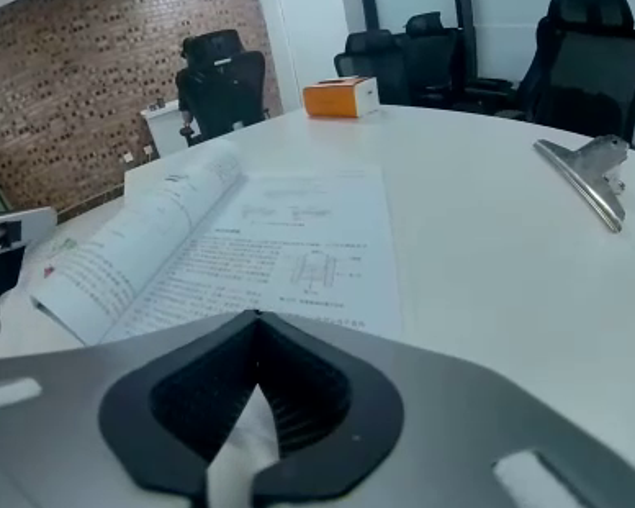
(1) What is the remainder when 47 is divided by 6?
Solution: The remainder is 5.
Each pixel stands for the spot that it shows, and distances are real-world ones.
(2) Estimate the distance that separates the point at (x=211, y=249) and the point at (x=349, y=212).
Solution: 12.4 cm
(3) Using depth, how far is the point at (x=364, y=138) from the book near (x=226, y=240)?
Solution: About 27.6 cm, straight-line.
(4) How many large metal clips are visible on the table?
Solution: One metal clip.
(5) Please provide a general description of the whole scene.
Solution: A gripper is positioned over a white table in what appears to be an office or meeting room. Open printed pages, a metal clip and an orange and white box rest on the table. Black office chairs and a brick-patterned wall are visible in the background.
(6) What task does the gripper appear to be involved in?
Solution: The gripper appears to be working with items on the tabletop, possibly the open printed pages or the metal clip, although the exact task is not certain.
